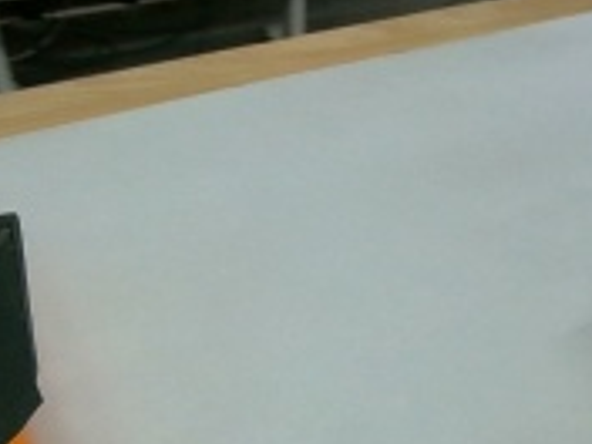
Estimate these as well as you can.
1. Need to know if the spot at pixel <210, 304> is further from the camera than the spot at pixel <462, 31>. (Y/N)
N
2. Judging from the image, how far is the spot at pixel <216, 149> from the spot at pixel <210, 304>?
12.3 cm
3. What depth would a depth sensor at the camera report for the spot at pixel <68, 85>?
50.3 cm
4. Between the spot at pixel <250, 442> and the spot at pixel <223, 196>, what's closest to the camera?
the spot at pixel <250, 442>
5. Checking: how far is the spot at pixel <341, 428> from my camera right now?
25.2 cm
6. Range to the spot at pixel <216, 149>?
40.0 cm
